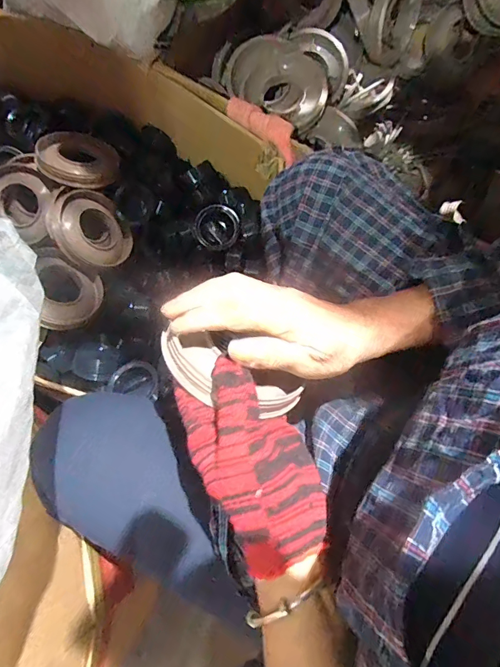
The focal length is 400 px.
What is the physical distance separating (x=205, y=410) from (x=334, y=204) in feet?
0.917

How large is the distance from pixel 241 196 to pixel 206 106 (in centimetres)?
14.3

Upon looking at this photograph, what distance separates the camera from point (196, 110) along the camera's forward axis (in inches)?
23.57

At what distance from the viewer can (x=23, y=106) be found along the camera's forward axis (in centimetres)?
71.4

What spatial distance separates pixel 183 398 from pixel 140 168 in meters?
0.536

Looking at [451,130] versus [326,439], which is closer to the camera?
[326,439]

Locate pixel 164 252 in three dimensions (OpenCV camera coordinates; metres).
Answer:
(-0.138, -0.131, 0.657)

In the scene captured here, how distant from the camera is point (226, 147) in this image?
24.39 inches

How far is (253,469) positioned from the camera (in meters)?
0.247

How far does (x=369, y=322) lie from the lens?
32.7 centimetres

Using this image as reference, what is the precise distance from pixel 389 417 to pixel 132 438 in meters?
0.232

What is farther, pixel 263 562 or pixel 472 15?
pixel 472 15

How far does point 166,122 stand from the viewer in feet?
2.224

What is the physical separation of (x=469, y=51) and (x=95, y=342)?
31.98 inches

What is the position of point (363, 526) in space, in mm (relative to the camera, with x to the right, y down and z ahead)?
(68, 115, 242)

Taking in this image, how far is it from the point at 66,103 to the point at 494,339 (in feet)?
2.574

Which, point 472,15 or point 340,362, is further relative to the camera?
point 472,15

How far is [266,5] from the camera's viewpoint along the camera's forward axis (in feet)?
2.147

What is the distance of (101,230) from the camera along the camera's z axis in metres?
0.658

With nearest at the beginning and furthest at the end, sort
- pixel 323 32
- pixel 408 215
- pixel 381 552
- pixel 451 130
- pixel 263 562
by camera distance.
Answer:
pixel 381 552 < pixel 263 562 < pixel 408 215 < pixel 323 32 < pixel 451 130

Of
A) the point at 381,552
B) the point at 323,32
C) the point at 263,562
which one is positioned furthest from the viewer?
the point at 323,32

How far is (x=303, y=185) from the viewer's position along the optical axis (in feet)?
1.513

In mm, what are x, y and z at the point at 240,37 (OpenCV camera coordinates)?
(-16, -501, 686)
